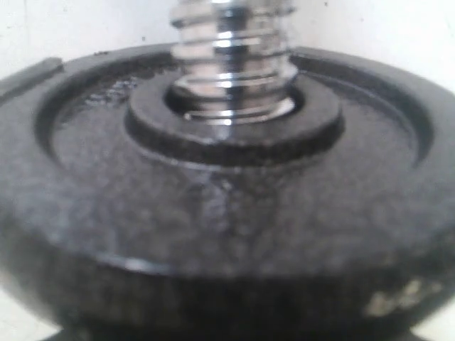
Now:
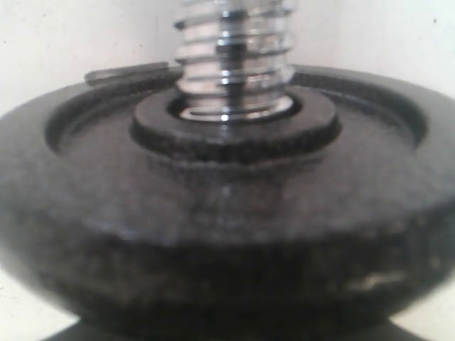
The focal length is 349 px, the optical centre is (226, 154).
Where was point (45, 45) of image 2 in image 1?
out of view
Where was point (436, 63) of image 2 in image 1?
[344, 36]
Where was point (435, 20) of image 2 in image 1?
out of view
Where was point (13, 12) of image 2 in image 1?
out of view
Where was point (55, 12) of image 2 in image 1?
out of view
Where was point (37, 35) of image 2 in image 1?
out of view
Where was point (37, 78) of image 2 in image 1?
out of view
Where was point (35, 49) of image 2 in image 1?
out of view
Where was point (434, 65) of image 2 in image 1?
[342, 39]
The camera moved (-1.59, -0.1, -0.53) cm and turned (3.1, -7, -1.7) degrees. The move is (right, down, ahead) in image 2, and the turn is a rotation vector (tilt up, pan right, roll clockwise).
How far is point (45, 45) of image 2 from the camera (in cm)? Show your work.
In image 1: out of view, so can't triangulate
Depth by eye ~ 11.6 cm
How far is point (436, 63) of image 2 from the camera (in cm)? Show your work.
In image 1: (344, 36)
Lens distortion: small
Without the rotation = (344, 36) rotated by (-3.1, 7, 1.7) degrees = (395, 56)
Disparity in x = 395 - 436 = -41 px
Pixels from centre = 395 - 226 = 169 px
Depth = (focal length * move right - pixels from centre * move ahead) / disparity = (349 * (-1.59) - 169 * (-0.53)) / (-41) = (-554.91 - (-89.57)) / (-41) = -465.34 / (-41) = 11.3 cm
